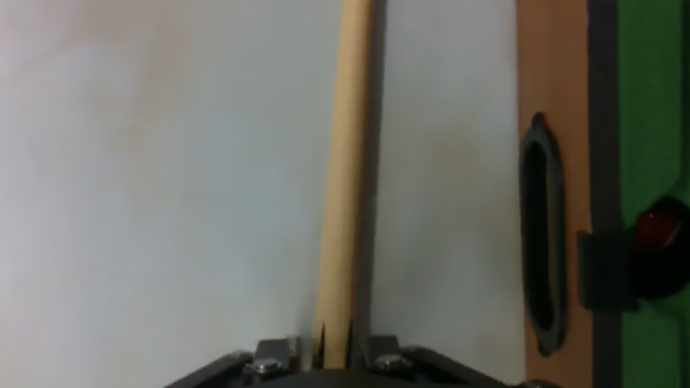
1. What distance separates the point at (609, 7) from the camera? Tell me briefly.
The range from the camera to the point at (609, 7) is 0.189 metres.
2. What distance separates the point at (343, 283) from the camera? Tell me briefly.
The range from the camera to the point at (343, 283) is 0.258 metres.
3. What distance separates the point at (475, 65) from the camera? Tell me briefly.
The range from the camera to the point at (475, 65) is 0.260 metres.
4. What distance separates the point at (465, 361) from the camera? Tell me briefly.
The range from the camera to the point at (465, 361) is 0.275 metres.
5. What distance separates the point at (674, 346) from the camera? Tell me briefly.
The range from the camera to the point at (674, 346) is 0.204 metres.
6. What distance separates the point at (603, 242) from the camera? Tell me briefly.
The range from the camera to the point at (603, 242) is 0.196 metres.
